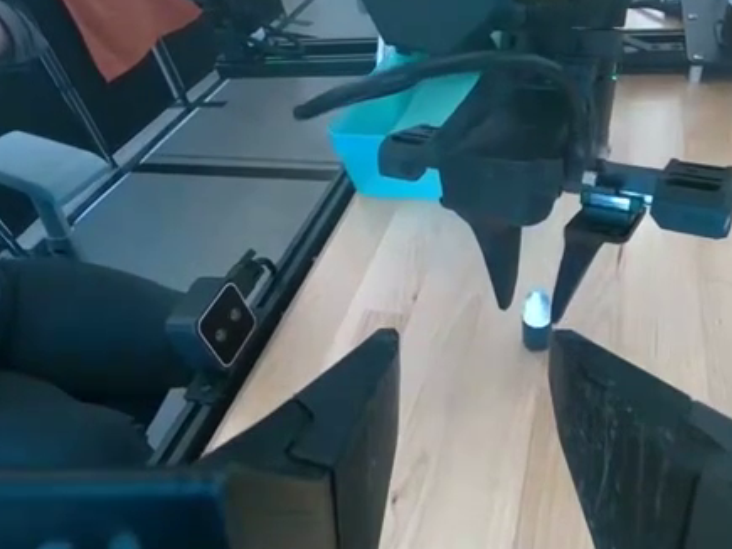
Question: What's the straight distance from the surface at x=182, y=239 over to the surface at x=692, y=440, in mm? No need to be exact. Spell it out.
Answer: One thousand nine hundred eighty-five millimetres.

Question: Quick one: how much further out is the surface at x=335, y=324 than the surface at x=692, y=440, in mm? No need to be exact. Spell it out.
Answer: Three hundred thirty-one millimetres.

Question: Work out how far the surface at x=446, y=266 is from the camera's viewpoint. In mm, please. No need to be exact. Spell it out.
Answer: Four hundred six millimetres.

